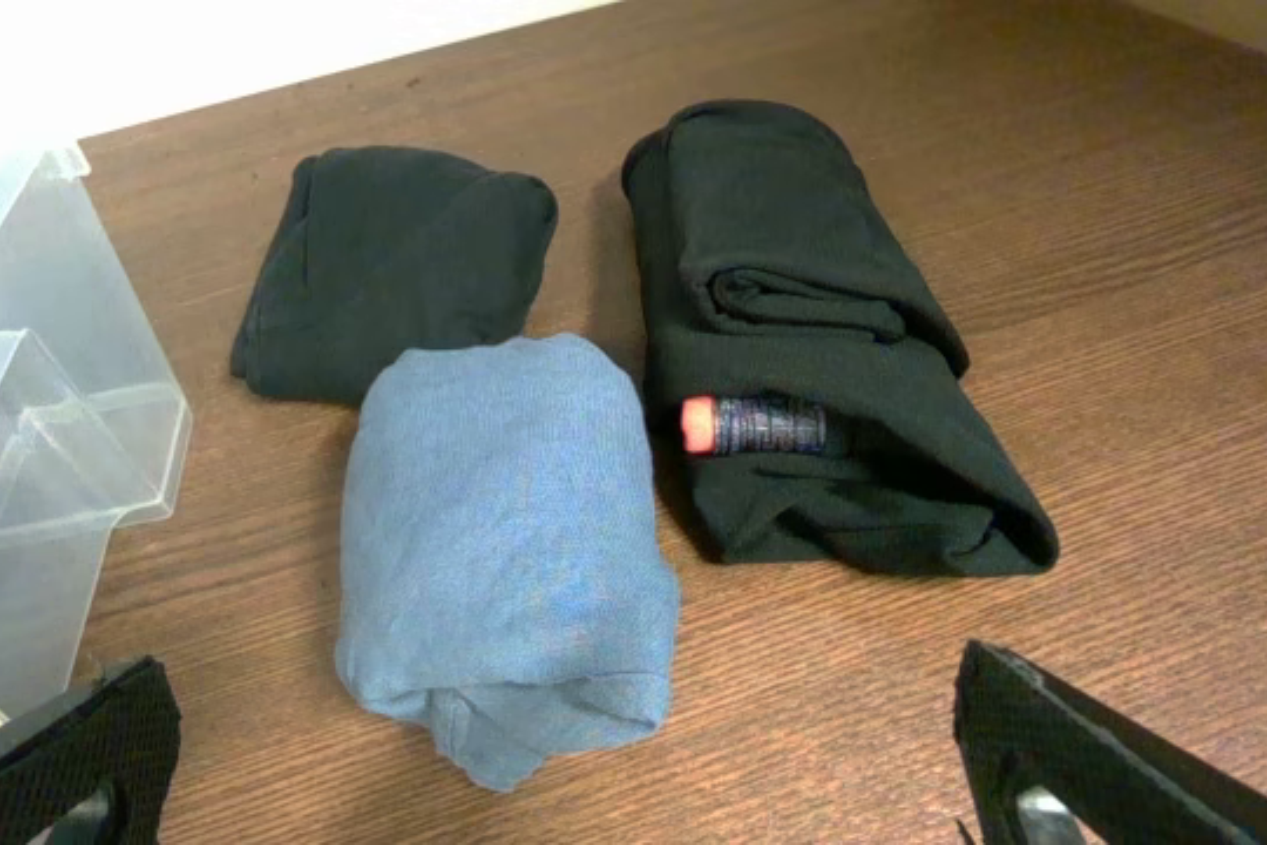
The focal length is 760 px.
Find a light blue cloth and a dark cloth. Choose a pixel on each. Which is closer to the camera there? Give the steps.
Light blue cloth: at (507, 623), depth: about 18.3 cm
Dark cloth: at (794, 313), depth: about 25.8 cm
Compare the depths: 18.3 < 25.8
Closer to the camera: light blue cloth
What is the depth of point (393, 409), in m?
0.23
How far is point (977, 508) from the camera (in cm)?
22.3
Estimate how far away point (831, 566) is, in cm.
24.7
